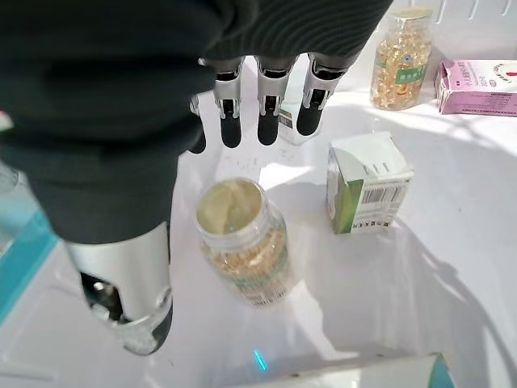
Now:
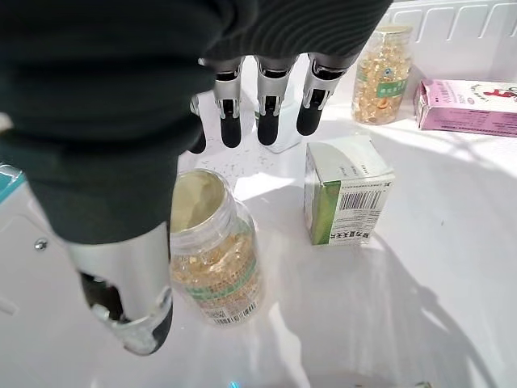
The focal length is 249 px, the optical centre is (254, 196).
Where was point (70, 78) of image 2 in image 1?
on the gripper
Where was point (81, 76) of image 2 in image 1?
on the gripper
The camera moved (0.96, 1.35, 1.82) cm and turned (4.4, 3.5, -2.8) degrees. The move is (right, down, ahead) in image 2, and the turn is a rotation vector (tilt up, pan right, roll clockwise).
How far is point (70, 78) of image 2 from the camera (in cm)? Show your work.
Same point in image 1: it moves with the camera, so can't triangulate
Depth by eye ~ 4.0 cm
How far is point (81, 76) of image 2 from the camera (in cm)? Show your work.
Same point in image 1: it moves with the camera, so can't triangulate
Depth by eye ~ 4.0 cm
